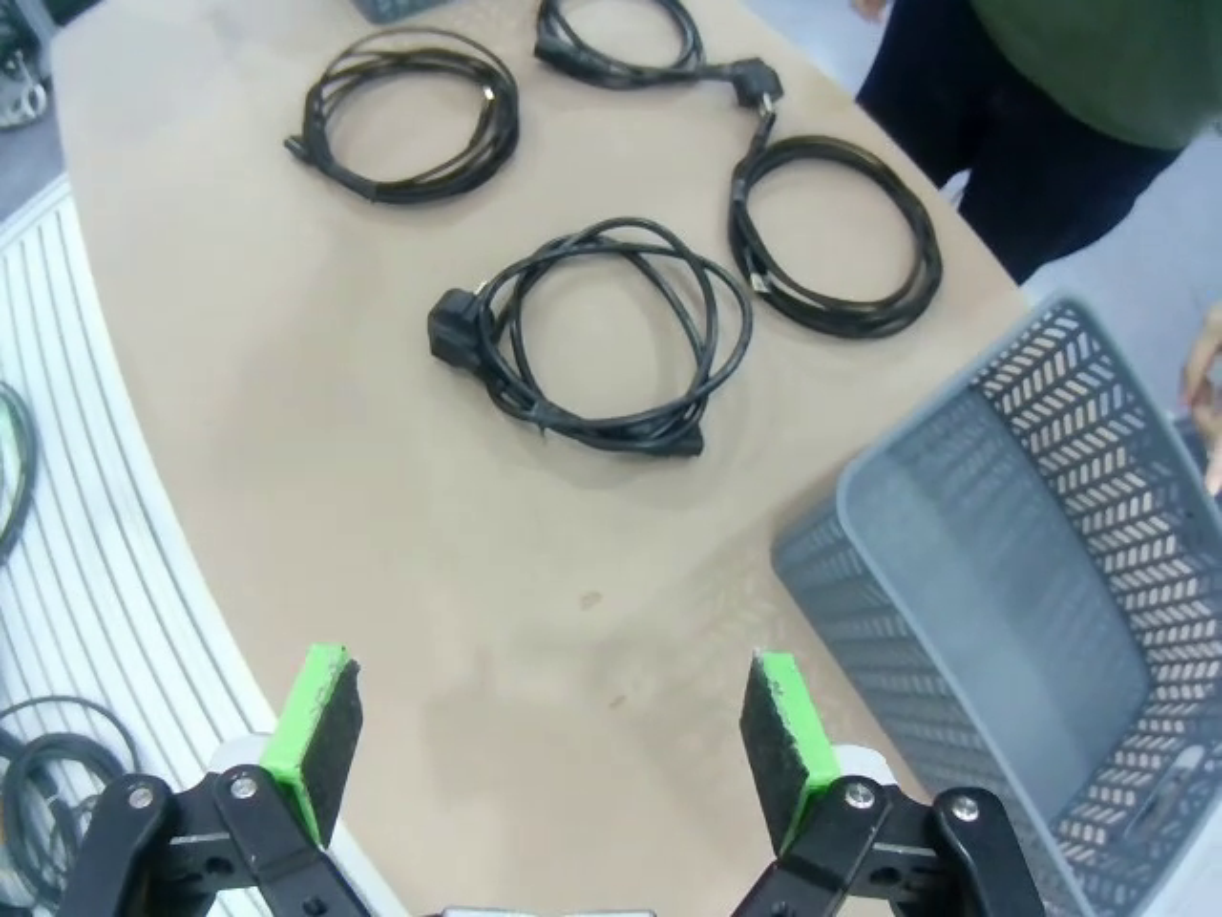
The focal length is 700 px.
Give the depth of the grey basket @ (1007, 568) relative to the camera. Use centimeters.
40.4 centimeters from the camera.
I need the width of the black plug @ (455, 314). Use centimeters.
2.9 centimeters or so.
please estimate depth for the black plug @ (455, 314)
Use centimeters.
Estimated at 38.0 centimeters.
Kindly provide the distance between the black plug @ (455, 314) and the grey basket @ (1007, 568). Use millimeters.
Roughly 382 millimeters.
